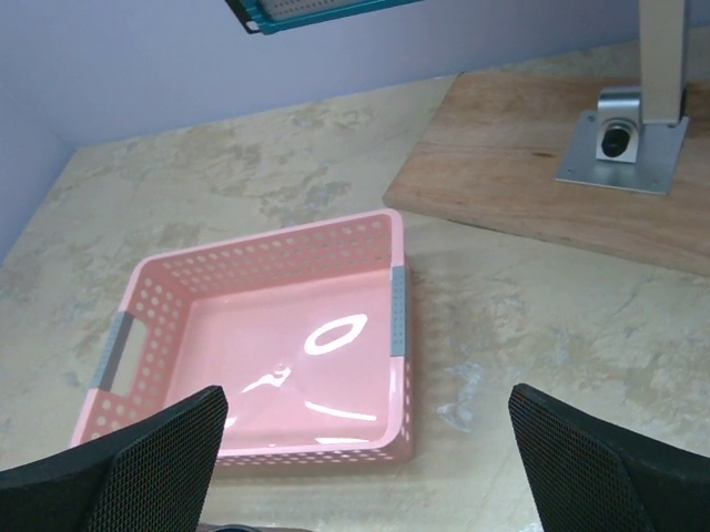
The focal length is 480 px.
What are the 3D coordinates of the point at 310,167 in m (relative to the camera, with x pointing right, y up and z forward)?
(-0.058, 0.129, 0.639)

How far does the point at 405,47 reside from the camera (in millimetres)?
628

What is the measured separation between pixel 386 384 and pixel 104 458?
0.36m

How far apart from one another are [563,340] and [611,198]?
146 millimetres

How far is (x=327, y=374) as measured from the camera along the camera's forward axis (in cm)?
45.6

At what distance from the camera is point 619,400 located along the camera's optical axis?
1.155 ft

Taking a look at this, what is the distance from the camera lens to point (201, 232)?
65.0 centimetres

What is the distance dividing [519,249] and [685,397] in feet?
0.60

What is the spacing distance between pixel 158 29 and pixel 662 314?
71.0 cm

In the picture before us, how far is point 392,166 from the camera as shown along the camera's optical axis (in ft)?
1.91

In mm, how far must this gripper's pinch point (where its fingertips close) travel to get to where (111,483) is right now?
78

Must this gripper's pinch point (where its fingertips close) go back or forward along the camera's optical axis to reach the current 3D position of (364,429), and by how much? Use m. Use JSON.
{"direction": "forward", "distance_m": 0.266}

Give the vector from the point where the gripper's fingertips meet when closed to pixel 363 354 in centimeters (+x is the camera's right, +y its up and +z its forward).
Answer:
(0.4, -4.5, 30.8)

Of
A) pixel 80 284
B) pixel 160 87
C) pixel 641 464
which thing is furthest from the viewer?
pixel 160 87

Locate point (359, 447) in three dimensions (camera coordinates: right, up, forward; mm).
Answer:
(4, -122, 323)

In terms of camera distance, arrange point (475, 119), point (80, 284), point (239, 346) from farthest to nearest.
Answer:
1. point (80, 284)
2. point (475, 119)
3. point (239, 346)

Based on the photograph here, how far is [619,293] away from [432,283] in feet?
0.55

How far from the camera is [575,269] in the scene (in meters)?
0.42

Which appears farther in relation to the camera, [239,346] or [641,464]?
[239,346]

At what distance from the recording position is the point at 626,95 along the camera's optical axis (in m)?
0.41

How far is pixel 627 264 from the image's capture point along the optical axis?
40.8 cm

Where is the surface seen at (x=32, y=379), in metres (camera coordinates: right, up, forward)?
(-0.401, -0.142, 0.610)

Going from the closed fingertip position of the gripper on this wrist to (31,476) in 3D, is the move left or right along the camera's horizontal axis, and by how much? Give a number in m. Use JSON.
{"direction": "left", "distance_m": 0.054}

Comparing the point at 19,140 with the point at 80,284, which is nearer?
the point at 80,284

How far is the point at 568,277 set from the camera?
1.384 feet

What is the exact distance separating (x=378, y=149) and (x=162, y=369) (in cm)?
36.1

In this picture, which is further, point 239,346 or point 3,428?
point 3,428
